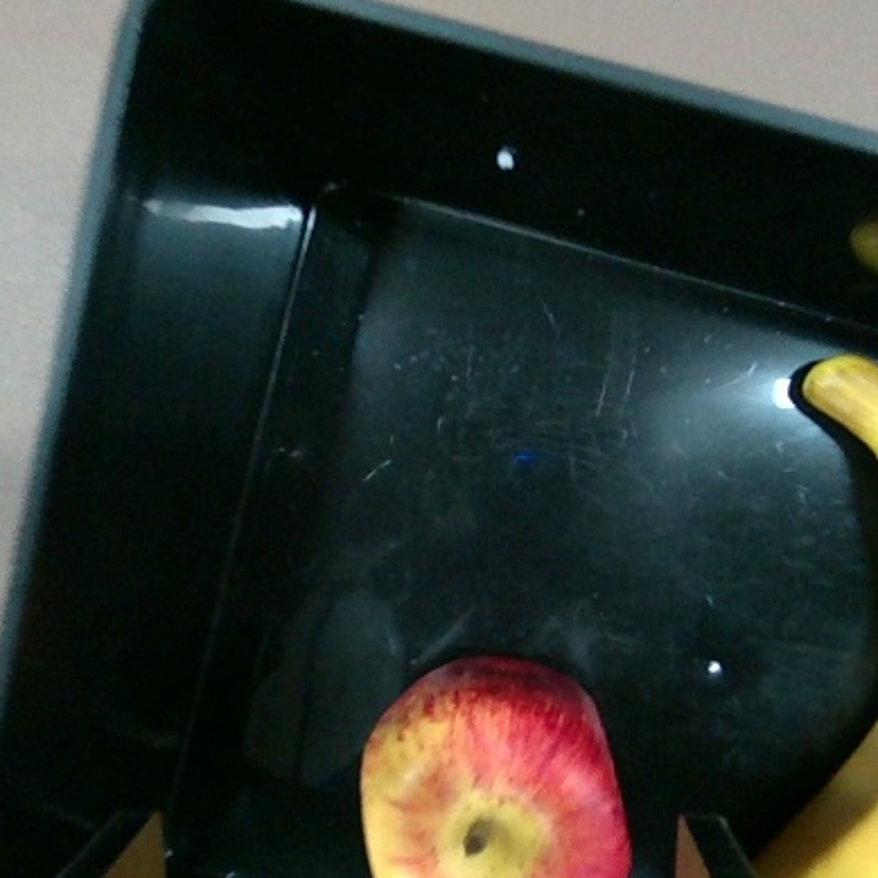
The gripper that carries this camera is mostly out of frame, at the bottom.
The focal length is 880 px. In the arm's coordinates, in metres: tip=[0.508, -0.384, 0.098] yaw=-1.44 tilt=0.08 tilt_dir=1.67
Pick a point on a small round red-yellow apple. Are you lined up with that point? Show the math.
Small round red-yellow apple: at (497, 838)
Spot straight below the gripper: (445, 796)
Gap right in the image ≈ 0.012 m
Gap up in the image ≈ -0.010 m
Image right, in the arm's axes = (cos(yaw), sin(yaw)) = (cos(-1.44), sin(-1.44)) = (0.130, -0.991)
Image up, in the arm's axes = (-sin(yaw), cos(yaw)) = (0.991, 0.130)
Move = gap right · image right + gap up · image up = 0.012 · (0.130, -0.991) + (-0.010) · (0.991, 0.130) = (-0.008, -0.013) m
New position = tip + move = (0.508, -0.384) + (-0.008, -0.013) = (0.500, -0.397) m
Distance to move = √((-0.008)² + (-0.013)²) = 0.015 m
Lined up (within 0.02 m)? 0.015 < 0.02, so yes
